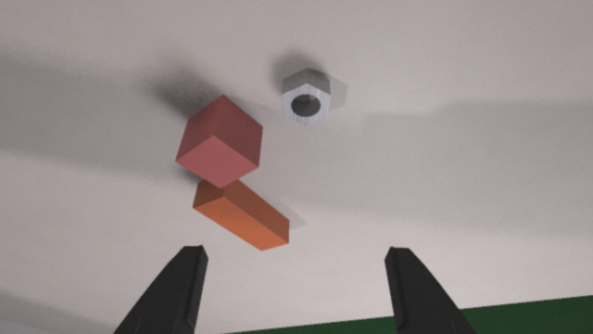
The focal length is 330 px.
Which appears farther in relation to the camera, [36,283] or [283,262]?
[36,283]

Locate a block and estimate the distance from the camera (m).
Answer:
[243,213], 0.249 m

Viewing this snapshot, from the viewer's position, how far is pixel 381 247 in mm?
343

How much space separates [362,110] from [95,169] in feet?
0.647

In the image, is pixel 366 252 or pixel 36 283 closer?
pixel 366 252

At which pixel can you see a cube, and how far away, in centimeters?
(220, 143), 17.6 centimeters

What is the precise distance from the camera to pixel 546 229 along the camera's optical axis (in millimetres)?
312

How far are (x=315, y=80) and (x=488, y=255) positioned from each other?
0.300 metres

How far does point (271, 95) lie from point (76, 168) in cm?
16.4

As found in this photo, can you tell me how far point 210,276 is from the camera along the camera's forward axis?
0.409 meters

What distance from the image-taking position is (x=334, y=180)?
0.256 meters

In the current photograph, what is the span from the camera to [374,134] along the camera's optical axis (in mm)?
217

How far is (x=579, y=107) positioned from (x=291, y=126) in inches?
6.74

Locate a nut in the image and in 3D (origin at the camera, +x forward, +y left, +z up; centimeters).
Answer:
[306, 108], at (19.2, -0.6, 3.4)

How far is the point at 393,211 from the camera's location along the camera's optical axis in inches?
11.42

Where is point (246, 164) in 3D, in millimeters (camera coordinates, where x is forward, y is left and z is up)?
(189, 28, 1)

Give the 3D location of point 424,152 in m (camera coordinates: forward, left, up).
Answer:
(0.230, -0.088, 0.010)

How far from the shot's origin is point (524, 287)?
1.403 ft

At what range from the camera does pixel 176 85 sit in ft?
0.618

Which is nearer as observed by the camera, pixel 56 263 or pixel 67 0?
pixel 67 0
